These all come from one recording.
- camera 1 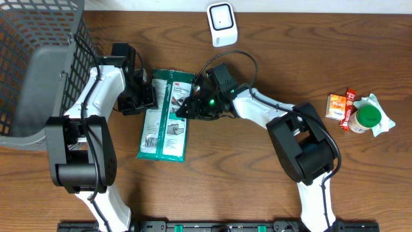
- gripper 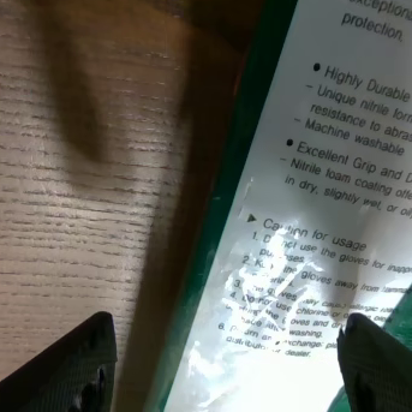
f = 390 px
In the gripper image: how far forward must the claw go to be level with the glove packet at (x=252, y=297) 0.015m
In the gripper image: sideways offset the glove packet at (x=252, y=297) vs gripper right: 0.009m
